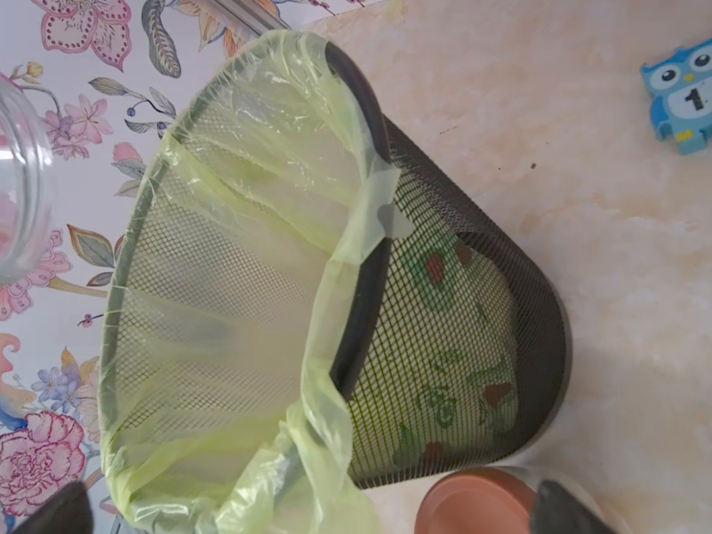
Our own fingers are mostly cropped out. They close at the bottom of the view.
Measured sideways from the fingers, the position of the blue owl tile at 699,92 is 26.2 cm right.
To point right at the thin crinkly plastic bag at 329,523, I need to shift 0.5 cm right and 3.6 cm down.
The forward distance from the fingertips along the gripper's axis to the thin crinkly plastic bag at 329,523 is 2.3 cm.
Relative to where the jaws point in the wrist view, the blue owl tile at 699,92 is 4.9 cm up.
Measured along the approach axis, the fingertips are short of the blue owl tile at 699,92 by 25.7 cm.
